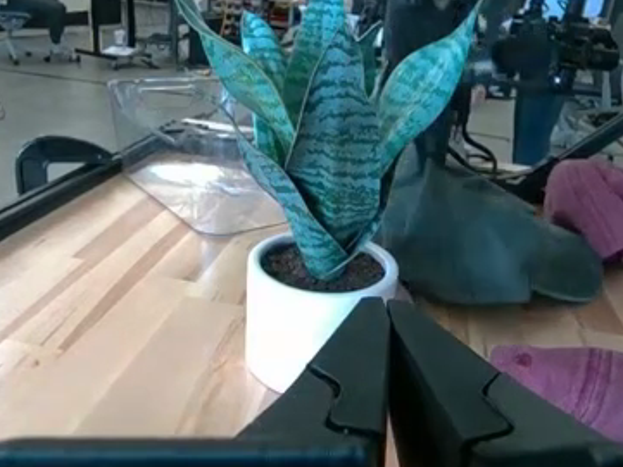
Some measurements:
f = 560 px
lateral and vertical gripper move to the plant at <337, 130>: 15 millimetres to the left, then 4 millimetres up
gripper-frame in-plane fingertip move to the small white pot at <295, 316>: 40 millimetres to the left, then 109 millimetres down
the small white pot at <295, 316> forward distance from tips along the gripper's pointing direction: 206 millimetres
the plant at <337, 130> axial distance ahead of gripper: 206 millimetres
